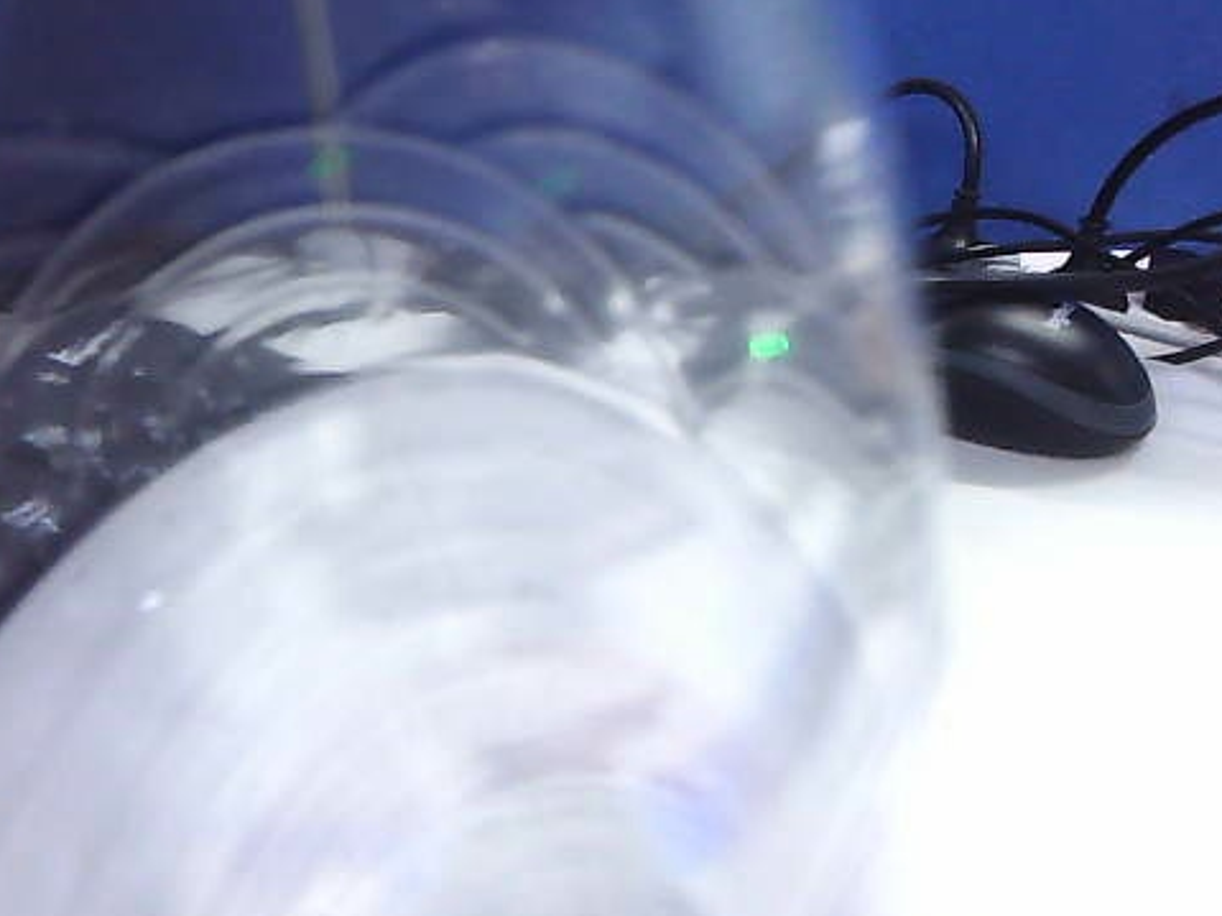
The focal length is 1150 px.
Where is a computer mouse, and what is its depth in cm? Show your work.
Position in the image: (1039, 378)
Opposite edges: (1045, 304), (1045, 455)
Span in the image = 455 - 304 = 151 px
Physical span: about 4.2 cm
Depth = focal length * physical span / span in the image = 1150 * 4.2 / 151 = 32.0 cm
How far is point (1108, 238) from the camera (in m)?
0.406
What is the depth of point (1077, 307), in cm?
32.5
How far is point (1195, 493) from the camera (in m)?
0.307
